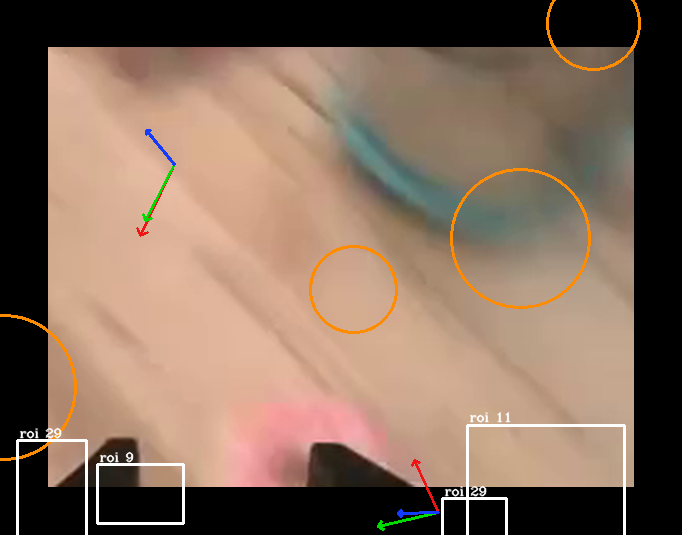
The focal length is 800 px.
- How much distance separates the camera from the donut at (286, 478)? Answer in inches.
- 14.1 inches
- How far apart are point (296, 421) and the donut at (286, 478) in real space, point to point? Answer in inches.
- 1.0 inches
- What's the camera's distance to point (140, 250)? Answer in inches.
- 15.7 inches
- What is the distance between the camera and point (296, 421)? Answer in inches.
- 14.6 inches
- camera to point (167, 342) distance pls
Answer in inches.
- 15.0 inches
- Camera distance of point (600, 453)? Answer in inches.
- 14.7 inches
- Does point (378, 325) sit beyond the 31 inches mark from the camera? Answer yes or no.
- no
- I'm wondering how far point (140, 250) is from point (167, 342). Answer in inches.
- 2.0 inches
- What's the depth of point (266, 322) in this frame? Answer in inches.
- 15.3 inches
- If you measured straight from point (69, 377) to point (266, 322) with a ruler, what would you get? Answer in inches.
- 3.9 inches
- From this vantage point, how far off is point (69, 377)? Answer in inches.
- 14.6 inches
